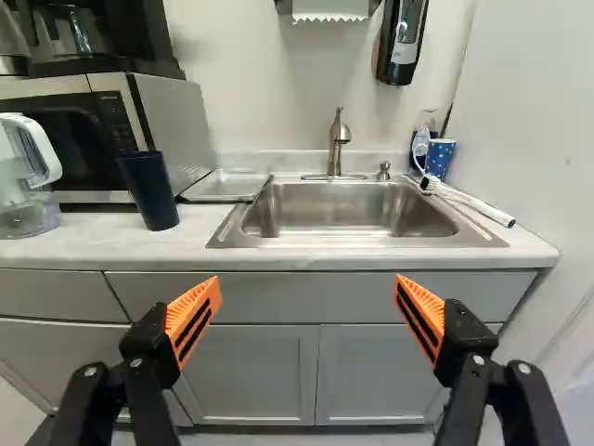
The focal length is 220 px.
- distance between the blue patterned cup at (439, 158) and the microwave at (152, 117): 81 centimeters
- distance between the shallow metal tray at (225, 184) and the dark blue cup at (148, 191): 33 centimeters
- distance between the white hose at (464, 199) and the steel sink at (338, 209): 38 centimeters
